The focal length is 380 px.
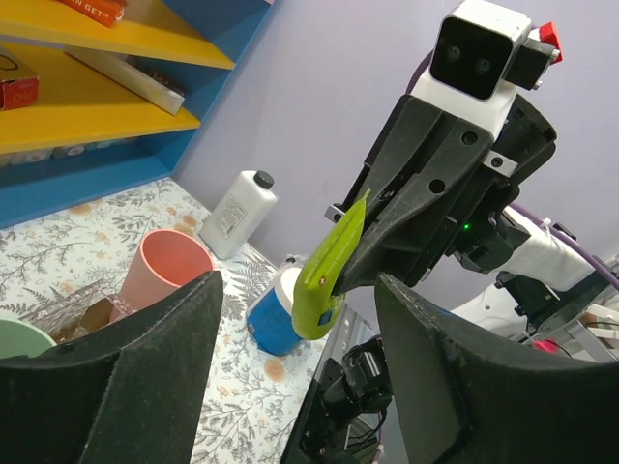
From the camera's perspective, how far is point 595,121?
2.022ft

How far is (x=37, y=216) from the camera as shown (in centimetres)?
52.5

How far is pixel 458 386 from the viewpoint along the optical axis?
7.1cm

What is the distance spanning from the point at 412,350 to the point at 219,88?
2.373 feet

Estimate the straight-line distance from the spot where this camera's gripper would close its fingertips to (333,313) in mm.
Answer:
44

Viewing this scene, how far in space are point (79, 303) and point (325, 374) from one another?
424 millimetres

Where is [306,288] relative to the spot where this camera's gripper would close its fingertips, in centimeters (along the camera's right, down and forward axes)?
(0.3, 0.5, 1.3)

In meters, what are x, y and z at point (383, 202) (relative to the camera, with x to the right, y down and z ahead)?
(0.043, -0.017, 0.200)

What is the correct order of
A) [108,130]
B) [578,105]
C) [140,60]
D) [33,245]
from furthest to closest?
1. [140,60]
2. [578,105]
3. [108,130]
4. [33,245]

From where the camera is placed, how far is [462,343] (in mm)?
79

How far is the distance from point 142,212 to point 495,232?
57.6 centimetres

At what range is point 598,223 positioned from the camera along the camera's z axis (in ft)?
2.194

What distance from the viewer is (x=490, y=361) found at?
6.5cm

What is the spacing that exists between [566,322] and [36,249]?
693 mm

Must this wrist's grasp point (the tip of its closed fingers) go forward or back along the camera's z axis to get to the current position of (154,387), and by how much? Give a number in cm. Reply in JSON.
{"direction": "back", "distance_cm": 6.7}

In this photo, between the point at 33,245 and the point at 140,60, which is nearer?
the point at 33,245

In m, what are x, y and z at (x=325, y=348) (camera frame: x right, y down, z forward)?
(0.045, 0.215, 0.722)

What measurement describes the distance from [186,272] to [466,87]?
0.365 metres

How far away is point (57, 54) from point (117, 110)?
0.133 meters

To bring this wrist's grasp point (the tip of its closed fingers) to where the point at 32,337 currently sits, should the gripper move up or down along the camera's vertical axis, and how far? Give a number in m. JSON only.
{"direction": "down", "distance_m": 0.056}

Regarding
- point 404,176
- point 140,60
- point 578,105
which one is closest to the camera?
point 404,176

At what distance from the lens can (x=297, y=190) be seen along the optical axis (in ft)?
2.625

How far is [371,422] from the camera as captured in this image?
2.109 feet

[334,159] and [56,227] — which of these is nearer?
[56,227]

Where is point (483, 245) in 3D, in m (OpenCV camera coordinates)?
(0.156, 0.008, 0.325)

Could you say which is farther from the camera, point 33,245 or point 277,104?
point 277,104

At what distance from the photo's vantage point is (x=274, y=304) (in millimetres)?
596
